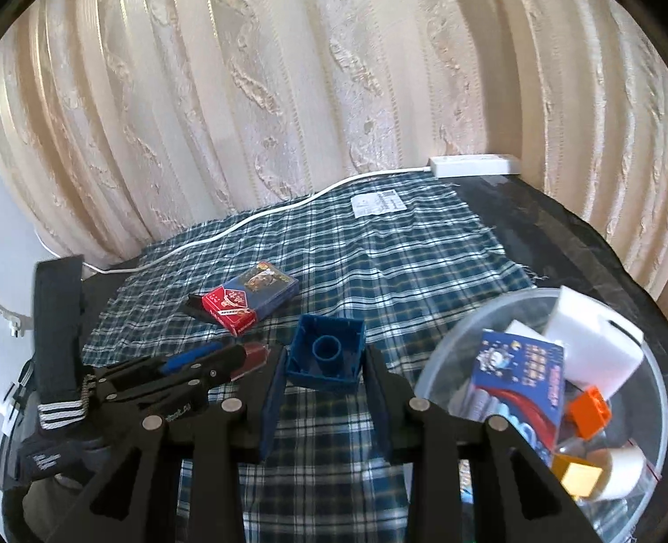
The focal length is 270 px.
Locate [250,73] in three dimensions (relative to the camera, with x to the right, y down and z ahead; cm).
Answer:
(-13.1, -32.3, 33.8)

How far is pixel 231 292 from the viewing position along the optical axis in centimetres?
26.9

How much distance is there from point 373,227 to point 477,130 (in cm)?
31.8

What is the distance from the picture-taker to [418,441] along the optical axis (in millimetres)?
63

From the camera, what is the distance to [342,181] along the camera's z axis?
1.572 ft

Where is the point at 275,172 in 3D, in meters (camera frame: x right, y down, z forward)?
(-0.105, -0.183, 0.466)

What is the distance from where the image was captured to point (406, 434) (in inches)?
2.61

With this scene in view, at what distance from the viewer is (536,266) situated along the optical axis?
0.779ft

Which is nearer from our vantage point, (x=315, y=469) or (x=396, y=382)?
(x=396, y=382)

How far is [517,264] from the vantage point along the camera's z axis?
0.242 metres

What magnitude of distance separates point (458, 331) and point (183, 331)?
0.299 metres

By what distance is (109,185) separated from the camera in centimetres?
38.4

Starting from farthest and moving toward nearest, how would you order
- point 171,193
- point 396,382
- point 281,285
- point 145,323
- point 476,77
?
point 171,193 > point 476,77 > point 145,323 > point 281,285 > point 396,382

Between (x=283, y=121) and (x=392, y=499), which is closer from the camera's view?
(x=392, y=499)

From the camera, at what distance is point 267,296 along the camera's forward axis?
0.266 meters

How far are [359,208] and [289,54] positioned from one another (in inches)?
10.91

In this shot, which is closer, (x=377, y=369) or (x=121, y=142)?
(x=377, y=369)

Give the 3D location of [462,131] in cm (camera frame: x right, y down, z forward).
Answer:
(24.4, -26.6, 42.2)

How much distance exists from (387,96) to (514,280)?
0.343 metres

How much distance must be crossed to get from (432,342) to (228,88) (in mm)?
467

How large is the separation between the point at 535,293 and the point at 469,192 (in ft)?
0.864

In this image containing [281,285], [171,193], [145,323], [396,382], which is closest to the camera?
[396,382]

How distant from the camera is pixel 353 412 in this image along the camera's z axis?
0.179m
